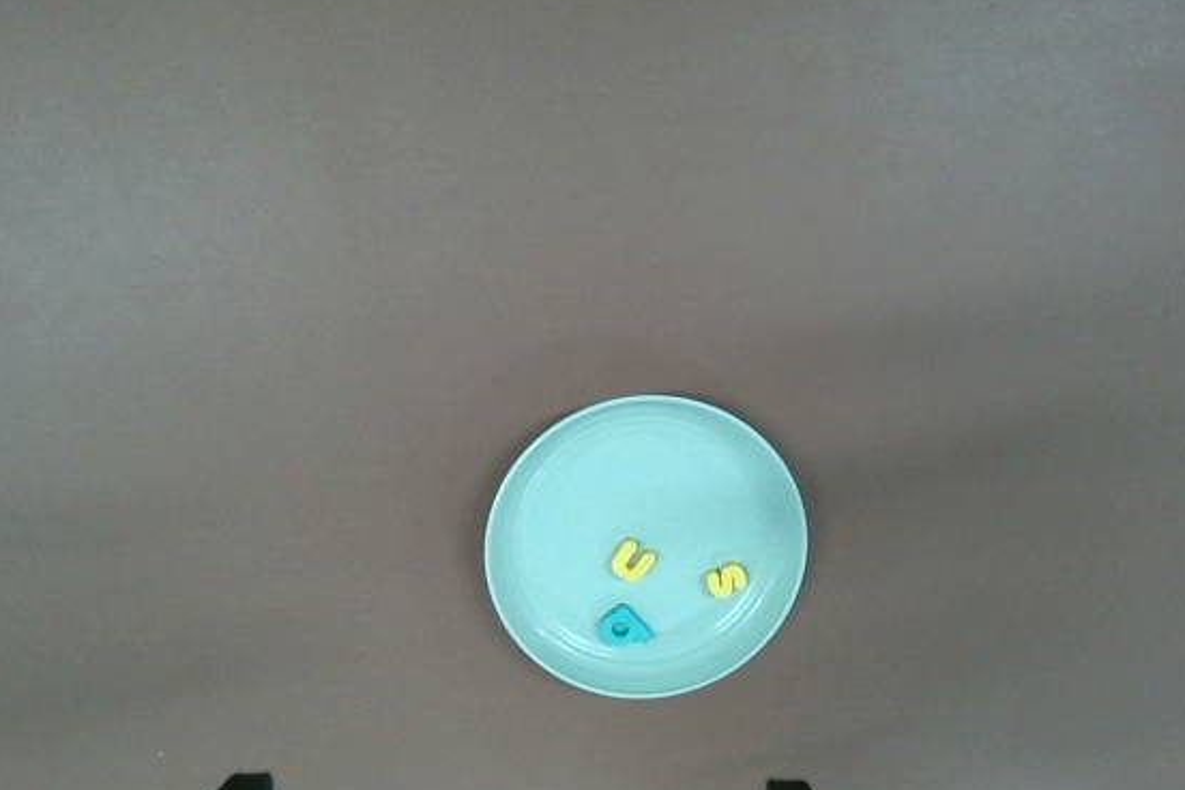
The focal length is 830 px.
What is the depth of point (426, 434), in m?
0.51
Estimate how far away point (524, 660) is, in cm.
55.4
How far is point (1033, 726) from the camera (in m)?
0.58
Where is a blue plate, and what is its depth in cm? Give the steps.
Position in the image: (670, 475)
Edge pixels: (486, 546), (806, 546)
Size in the image = 806 - 486 = 320 px
Real size ≈ 19.7 cm
Depth = focal length * real size / size in the image = 830 * 19.7 / 320 = 51.1 cm
